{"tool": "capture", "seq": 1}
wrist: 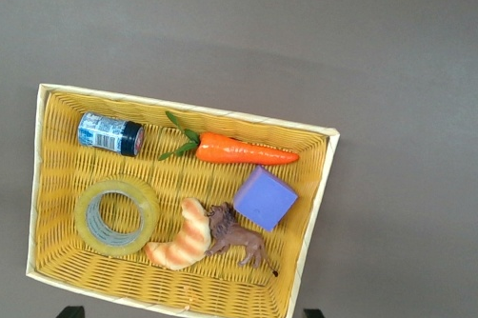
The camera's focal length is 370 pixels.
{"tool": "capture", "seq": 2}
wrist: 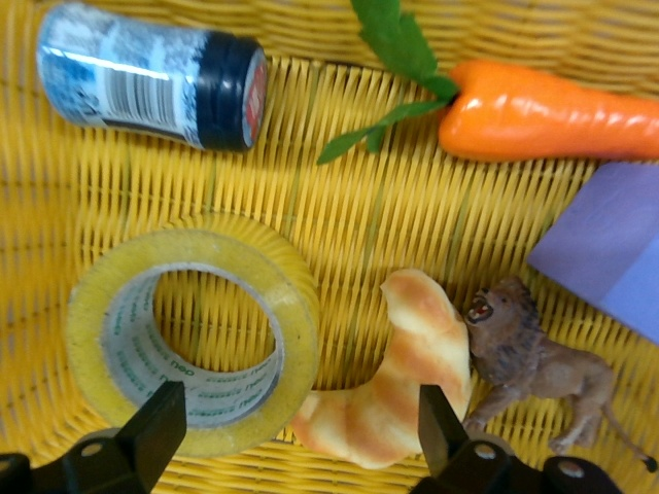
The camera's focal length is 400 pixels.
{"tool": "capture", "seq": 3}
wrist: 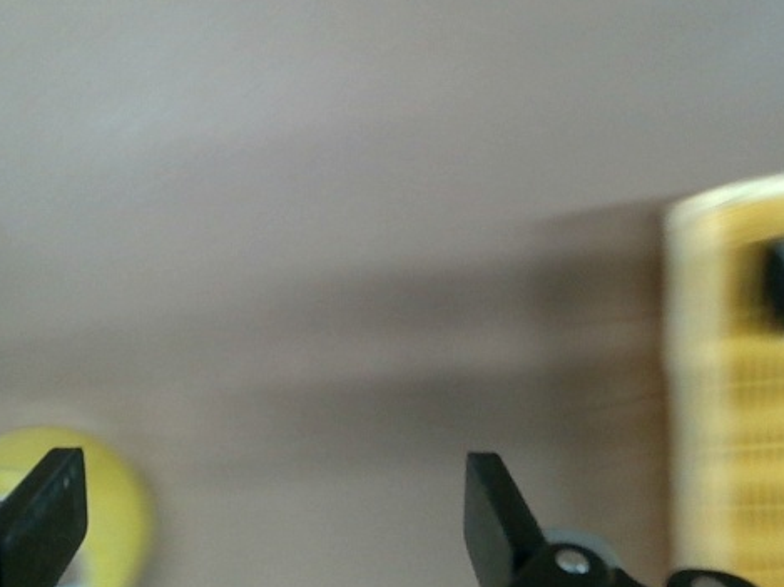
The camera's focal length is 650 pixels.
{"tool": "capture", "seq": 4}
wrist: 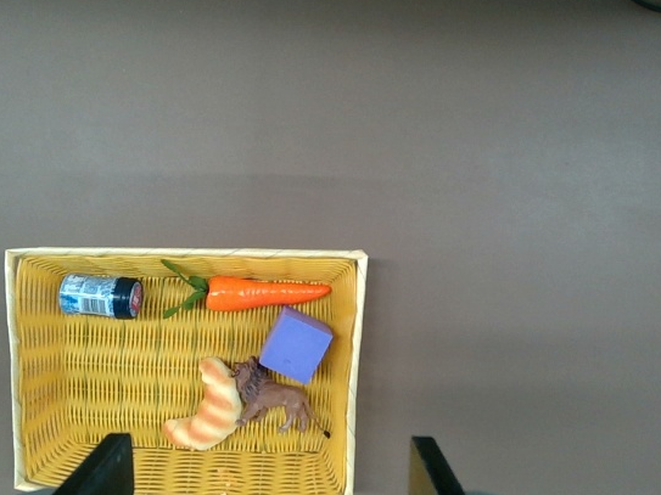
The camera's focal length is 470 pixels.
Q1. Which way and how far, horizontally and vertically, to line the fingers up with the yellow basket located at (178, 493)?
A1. left: 134mm and down: 233mm

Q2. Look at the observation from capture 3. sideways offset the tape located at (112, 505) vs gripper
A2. left: 98mm

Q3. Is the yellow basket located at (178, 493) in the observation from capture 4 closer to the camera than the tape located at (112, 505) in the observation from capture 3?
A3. no

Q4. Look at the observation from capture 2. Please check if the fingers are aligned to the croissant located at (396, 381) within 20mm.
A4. no

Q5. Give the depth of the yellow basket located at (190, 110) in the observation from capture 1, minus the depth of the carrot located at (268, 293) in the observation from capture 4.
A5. -74mm

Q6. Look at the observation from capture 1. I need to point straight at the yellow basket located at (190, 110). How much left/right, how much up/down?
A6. left: 25mm and up: 115mm

